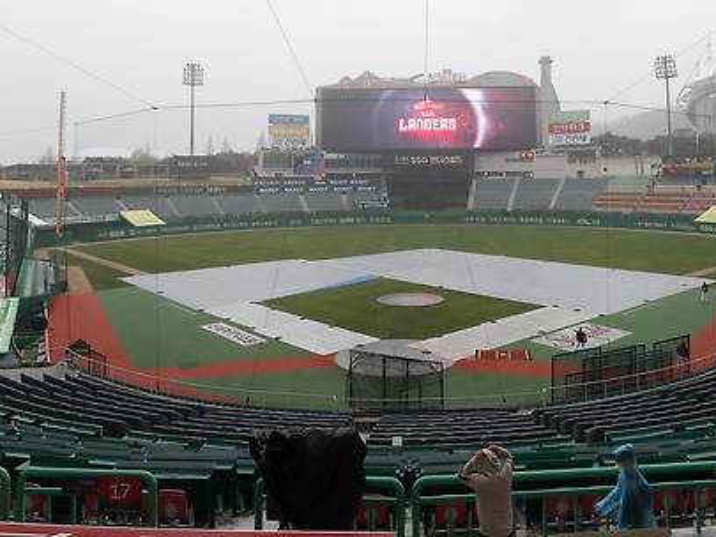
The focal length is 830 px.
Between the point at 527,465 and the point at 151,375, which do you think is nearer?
the point at 527,465

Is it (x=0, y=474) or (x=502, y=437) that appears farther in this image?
(x=502, y=437)

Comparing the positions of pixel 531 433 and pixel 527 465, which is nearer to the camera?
pixel 527 465

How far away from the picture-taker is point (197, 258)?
49.4 m

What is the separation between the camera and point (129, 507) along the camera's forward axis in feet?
22.7

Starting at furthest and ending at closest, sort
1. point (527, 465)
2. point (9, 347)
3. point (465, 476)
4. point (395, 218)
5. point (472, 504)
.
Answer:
point (395, 218) > point (9, 347) > point (527, 465) > point (472, 504) > point (465, 476)

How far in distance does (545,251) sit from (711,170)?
34.2 m

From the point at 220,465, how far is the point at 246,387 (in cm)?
1295

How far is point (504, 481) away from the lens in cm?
533

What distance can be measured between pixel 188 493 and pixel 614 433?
6799mm

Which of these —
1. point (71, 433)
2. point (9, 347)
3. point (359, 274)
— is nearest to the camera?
point (71, 433)

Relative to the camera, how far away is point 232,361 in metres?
24.3

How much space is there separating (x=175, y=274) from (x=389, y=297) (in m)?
14.1

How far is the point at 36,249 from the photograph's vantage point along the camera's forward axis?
2103 inches

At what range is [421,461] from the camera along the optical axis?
9.35 meters

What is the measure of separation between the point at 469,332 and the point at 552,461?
727 inches

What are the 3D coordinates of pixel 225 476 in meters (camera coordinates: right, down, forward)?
(-1.31, 2.06, 8.35)

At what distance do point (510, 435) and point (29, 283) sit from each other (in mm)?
27922

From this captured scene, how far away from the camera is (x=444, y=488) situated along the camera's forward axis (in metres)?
7.17

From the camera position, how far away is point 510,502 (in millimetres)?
5378

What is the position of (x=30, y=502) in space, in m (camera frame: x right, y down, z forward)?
(-2.72, 1.95, 7.10)

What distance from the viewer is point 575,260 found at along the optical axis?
4542cm

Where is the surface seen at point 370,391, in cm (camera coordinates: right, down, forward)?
(30, 293, 1986)
